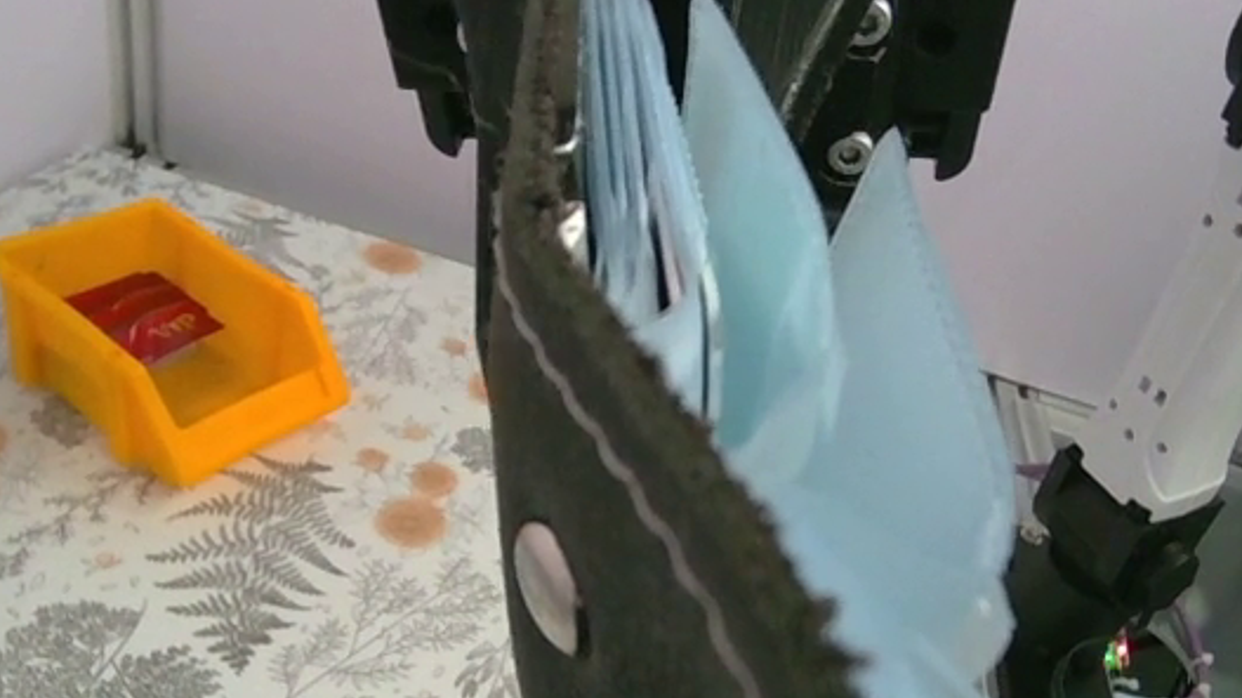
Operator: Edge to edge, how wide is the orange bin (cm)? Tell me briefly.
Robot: 16.8 cm
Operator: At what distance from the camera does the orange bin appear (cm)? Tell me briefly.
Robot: The camera is 57.5 cm from the orange bin.
